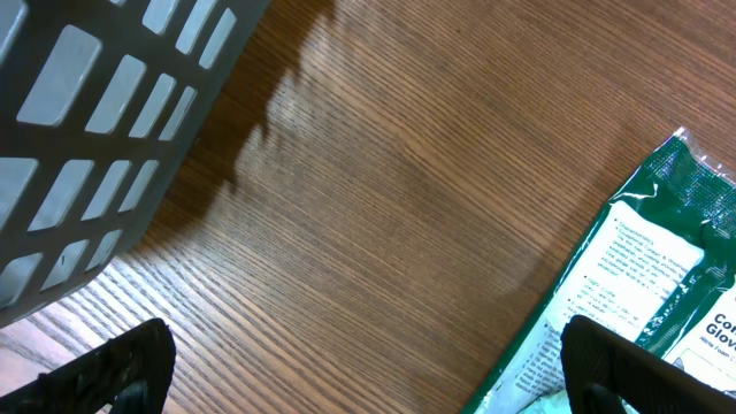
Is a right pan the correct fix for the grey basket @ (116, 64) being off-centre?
no
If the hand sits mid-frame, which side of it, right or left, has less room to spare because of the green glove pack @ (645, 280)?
right
